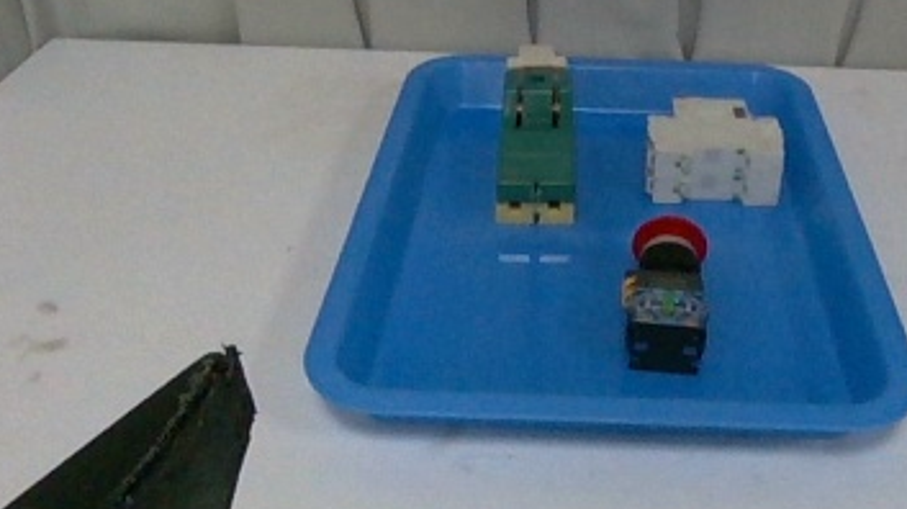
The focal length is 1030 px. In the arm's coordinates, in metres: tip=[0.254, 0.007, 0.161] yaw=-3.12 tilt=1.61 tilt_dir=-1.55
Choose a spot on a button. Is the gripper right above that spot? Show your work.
Button: at (666, 291)
Where the gripper would land: below the picture
Error right in the picture ≈ 0.047 m
Error up in the picture ≈ 0.307 m
Picture right, in the arm's axes = (cos(yaw), sin(yaw)) = (cos(-3.12), sin(-3.12)) = (-1.000, -0.022)
Picture up, in the arm's axes = (-sin(yaw), cos(yaw)) = (0.022, -1.000)
Move = error right * picture right + error up * picture up = 0.047 * (-1.000, -0.022) + 0.307 * (0.022, -1.000) = (-0.040, -0.308) m
New position = tip + move = (0.254, 0.007) + (-0.040, -0.308) = (0.214, -0.301) m
Distance to move = sqrt((-0.040)^2 + (-0.308)^2) = 0.311 m
Lined up (within 0.02 m)? 0.311 >= 0.02, so no
